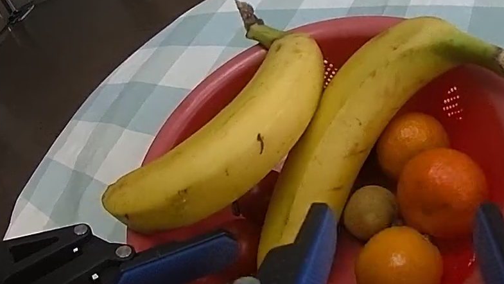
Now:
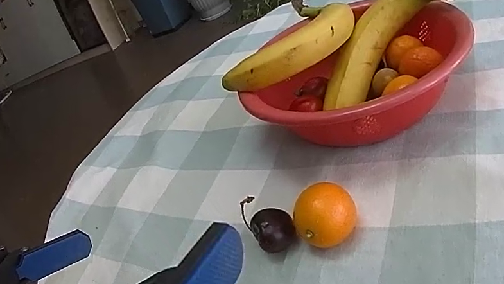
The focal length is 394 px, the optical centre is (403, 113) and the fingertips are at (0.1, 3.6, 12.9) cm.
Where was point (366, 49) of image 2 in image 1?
[335, 161]
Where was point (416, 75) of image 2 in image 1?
[431, 232]
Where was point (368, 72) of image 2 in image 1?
[335, 204]
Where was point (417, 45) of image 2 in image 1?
[436, 142]
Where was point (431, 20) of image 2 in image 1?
[466, 91]
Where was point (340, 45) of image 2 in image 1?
[284, 156]
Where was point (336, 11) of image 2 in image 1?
[288, 68]
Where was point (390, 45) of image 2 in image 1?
[385, 136]
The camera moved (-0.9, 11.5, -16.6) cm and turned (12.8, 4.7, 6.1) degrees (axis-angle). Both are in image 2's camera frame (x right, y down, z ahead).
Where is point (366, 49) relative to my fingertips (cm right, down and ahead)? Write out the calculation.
In image 1: (335, 161)
Lens distortion: small
Without the rotation = (335, 161) rotated by (-12.8, -4.7, -6.1) degrees = (307, 266)
Parallax in y = 266 - 49 = 217 px
Pixels from centre = 266 - 113 = 153 px
Depth = (focal length * move down - pixels from centre * move ahead) / parallax = (394 * 11.5 - 153 * (-16.6)) / 217 = (4531 - (-2539.8)) / 217 = 7070.8 / 217 = 32.6 cm
Right of the camera = (x - centre x) * depth / focal length = (366 - 403) * 32.6 / 394 = -3.1 cm
Down from the camera = (y - centre y) * depth / focal length = (49 - 113) * 32.6 / 394 = -5.3 cm
Offset = (right, down, depth) - fingertips = (-3.1, -5.3, 32.6) - (0.1, 3.6, 12.9) = (-3.2, -8.9, 19.7) cm
Would closing now pinch that exact spot? no
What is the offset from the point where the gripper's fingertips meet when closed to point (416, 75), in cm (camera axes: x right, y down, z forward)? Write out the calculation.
In image 1: (431, 232)
Lens distortion: small
Without the rotation = (431, 232) rotated by (-12.8, -4.7, -6.1) degrees = (418, 334)
Parallax in y = 334 - 75 = 259 px
Pixels from centre = 334 - 113 = 221 px
Depth = (focal length * move down - pixels from centre * move ahead) / parallax = (394 * 11.5 - 221 * (-16.6)) / 259 = (4531 - (-3668.6)) / 259 = 8199.6 / 259 = 31.7 cm
Right of the camera = (x - centre x) * depth / focal length = (416 - 403) * 31.7 / 394 = 1.0 cm
Down from the camera = (y - centre y) * depth / focal length = (75 - 113) * 31.7 / 394 = -3.1 cm
Offset = (right, down, depth) - fingertips = (1.0, -3.1, 31.7) - (0.1, 3.6, 12.9) = (0.9, -6.7, 18.8) cm
Would closing now pinch that exact spot? no
